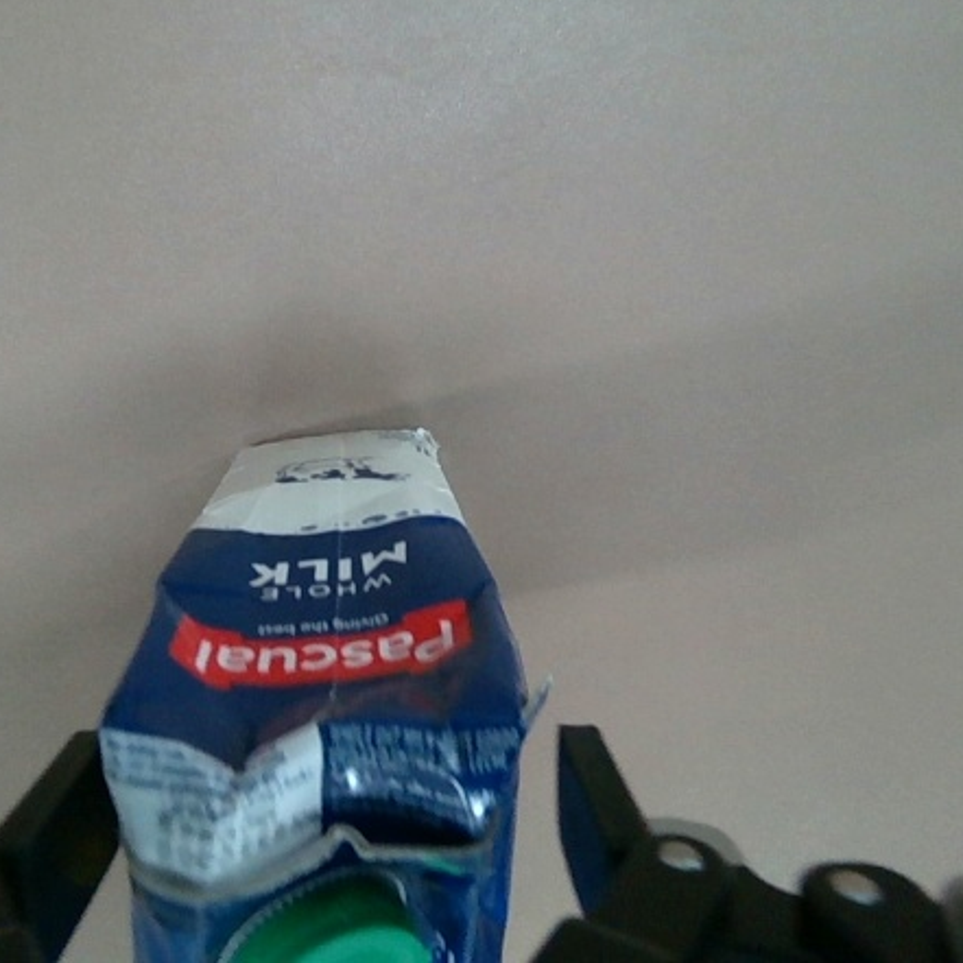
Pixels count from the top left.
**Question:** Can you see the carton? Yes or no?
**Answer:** Yes

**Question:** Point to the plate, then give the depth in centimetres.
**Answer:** No plate visible

